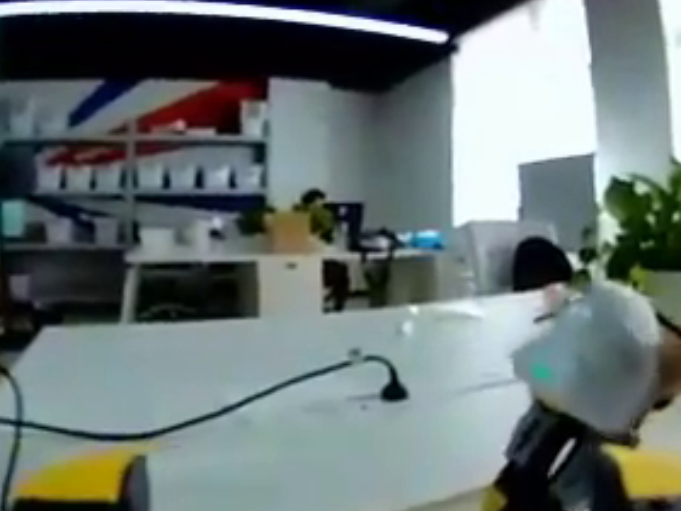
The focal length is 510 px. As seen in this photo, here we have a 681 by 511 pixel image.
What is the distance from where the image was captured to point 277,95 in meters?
5.411

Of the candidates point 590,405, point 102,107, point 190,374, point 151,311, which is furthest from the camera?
point 102,107

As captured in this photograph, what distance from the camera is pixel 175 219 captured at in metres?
4.993

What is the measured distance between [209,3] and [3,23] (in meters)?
2.385

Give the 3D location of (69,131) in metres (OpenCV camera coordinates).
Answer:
(-2.826, -1.240, 4.594)

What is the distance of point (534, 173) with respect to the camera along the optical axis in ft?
10.320

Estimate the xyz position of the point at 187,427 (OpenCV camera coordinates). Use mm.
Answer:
(-173, 193, 530)

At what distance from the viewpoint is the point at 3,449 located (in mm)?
412

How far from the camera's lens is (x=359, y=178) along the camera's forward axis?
5754 mm

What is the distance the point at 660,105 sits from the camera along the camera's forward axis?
2.390m

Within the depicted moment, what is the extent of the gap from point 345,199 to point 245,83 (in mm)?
1729

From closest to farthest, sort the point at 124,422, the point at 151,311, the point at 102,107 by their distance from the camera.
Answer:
the point at 124,422
the point at 151,311
the point at 102,107

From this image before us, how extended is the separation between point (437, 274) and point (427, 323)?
7.602 feet

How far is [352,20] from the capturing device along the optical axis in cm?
377.0

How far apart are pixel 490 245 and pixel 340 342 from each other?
1.112 meters

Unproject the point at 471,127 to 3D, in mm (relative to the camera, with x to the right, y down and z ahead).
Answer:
(1132, -1117, 4208)

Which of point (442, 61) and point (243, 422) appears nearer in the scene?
point (243, 422)

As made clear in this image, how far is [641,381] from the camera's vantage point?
223mm

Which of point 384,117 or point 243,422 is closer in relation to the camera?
point 243,422

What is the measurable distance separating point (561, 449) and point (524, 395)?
0.348 m

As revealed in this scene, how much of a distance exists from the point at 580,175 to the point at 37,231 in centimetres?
479.6

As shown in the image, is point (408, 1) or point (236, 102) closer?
point (408, 1)

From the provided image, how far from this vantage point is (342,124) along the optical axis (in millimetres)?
5682
